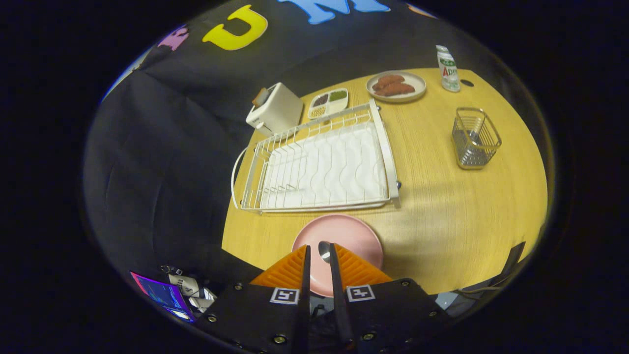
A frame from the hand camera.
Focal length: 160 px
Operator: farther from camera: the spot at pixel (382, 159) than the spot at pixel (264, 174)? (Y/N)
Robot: N
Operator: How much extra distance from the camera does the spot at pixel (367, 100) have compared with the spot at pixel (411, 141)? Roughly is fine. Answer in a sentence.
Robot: The front-to-back separation from the spot at pixel (411, 141) back to the spot at pixel (367, 100) is 0.12m.
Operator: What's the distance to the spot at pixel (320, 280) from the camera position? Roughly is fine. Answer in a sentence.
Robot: The camera is separated from the spot at pixel (320, 280) by 0.28m.
